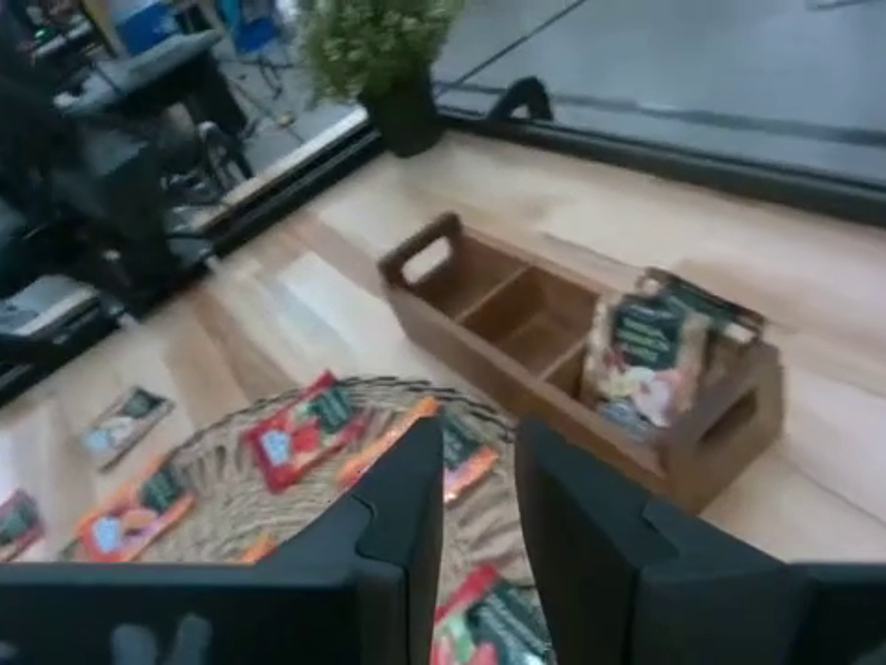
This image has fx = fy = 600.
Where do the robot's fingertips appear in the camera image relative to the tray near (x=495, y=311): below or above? In the camera image, the robot's fingertips are below the tray near (x=495, y=311).
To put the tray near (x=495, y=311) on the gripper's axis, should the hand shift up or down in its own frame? It's down in the gripper's frame.
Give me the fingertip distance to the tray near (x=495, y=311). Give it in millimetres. 271 mm in a straight line.
